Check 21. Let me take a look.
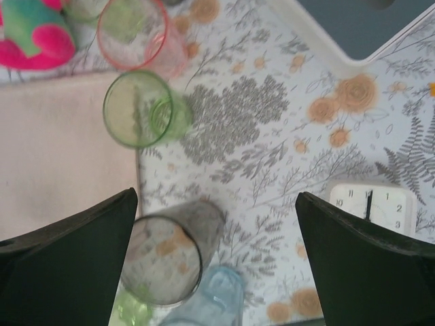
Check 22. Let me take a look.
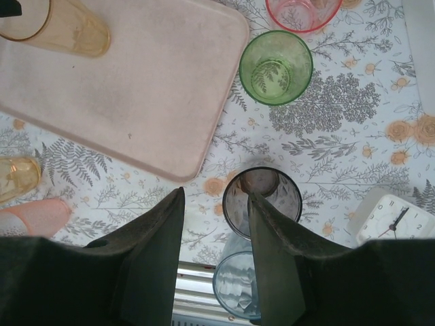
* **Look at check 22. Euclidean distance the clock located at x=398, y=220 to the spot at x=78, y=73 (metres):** 0.527
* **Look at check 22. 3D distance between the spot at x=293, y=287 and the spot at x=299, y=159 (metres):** 0.362
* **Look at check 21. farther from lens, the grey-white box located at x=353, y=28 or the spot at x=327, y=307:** grey-white box located at x=353, y=28
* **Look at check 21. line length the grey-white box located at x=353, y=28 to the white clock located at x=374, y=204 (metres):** 0.185
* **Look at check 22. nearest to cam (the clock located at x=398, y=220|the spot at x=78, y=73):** clock located at x=398, y=220
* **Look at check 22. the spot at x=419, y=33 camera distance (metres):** 0.356
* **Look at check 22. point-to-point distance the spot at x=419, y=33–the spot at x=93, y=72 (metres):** 0.474
